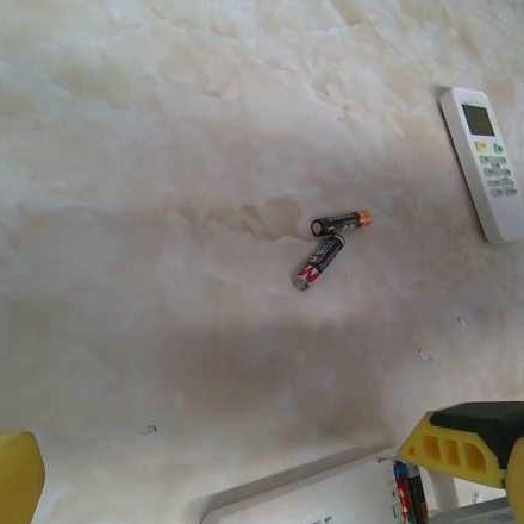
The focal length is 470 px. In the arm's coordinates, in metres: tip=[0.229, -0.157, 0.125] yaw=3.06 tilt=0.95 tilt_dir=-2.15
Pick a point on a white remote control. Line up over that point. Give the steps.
White remote control: pixel (473, 125)
Where the gripper would land: (111, 454)
Error right in the picture ~ 0.247 m
Error up in the picture ~ 0.250 m
Picture right, in the arm's axes = (cos(yaw), sin(yaw)) = (cos(3.06), sin(3.06)) = (-0.997, 0.082)
Picture up, in the arm's axes = (-sin(yaw), cos(yaw)) = (-0.082, -0.997)
Move = error right * picture right + error up * picture up = 0.247 * (-0.997, 0.082) + 0.250 * (-0.082, -0.997) = (-0.267, -0.229) m
Goal = tip + move = (0.229, -0.157) + (-0.267, -0.229) = (-0.038, -0.386) m
Distance to move = sqrt((-0.267)**2 + (-0.229)**2) = 0.352 m
Lined up to begin with (within 0.02 m)? 0.352 >= 0.02, so no
